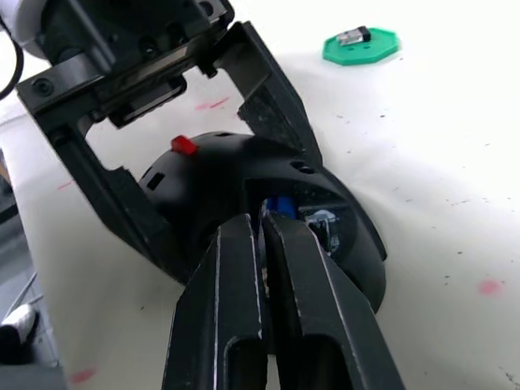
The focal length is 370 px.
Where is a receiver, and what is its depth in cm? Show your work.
Location: (353, 36)
Edge pixels: (337, 39), (369, 32)
Apparent size = √((369 - 337)² + (39 - 32)²) = 33 px
Physical size ≈ 1.9 cm
Distance from the camera = focal length · physical size / apparent size = 370 · 1.9 / 33 = 21.3 cm
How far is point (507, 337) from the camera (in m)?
0.094
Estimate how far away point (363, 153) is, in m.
0.160
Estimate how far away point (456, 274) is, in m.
0.111
